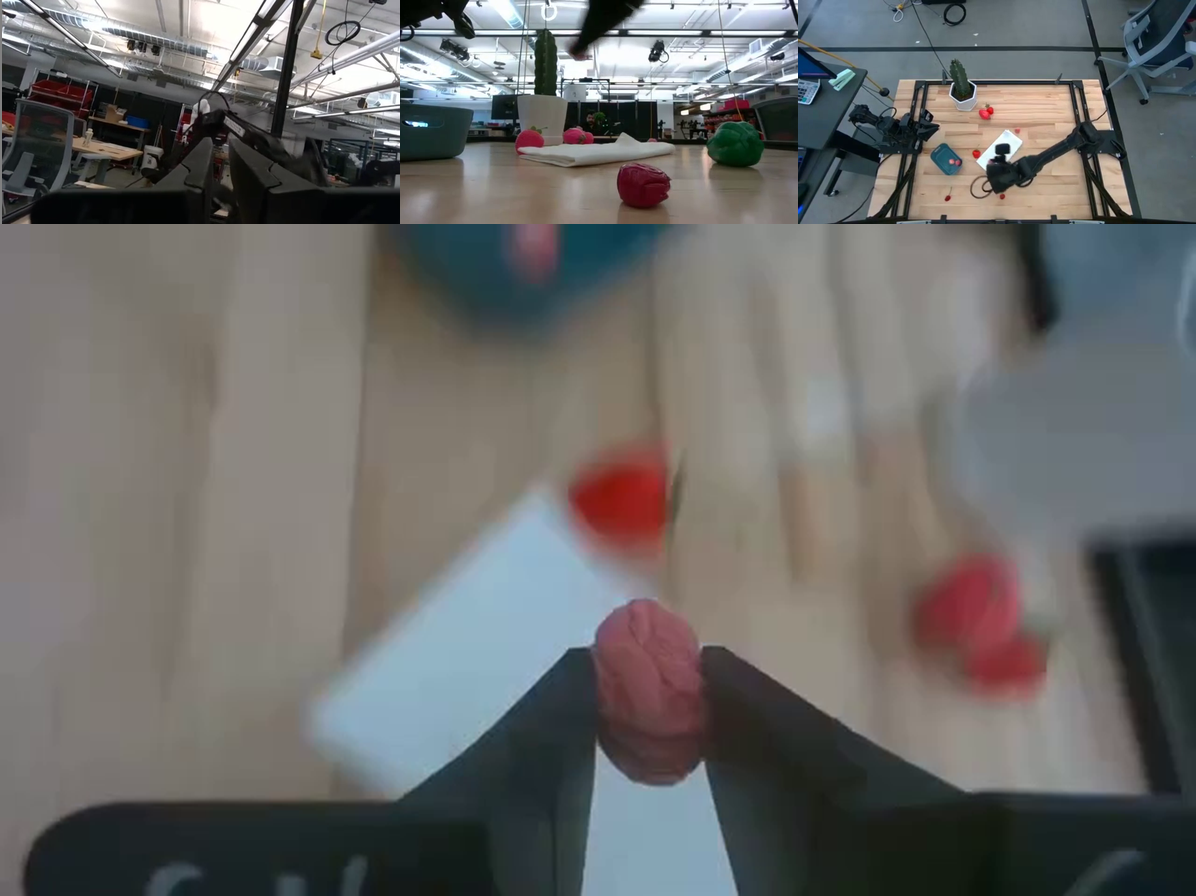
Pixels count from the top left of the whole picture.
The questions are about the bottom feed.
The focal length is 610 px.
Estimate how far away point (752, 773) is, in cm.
7.8
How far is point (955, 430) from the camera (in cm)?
38.1
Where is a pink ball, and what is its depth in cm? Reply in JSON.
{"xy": [645, 686], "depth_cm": 9.5}
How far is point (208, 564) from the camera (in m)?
0.192
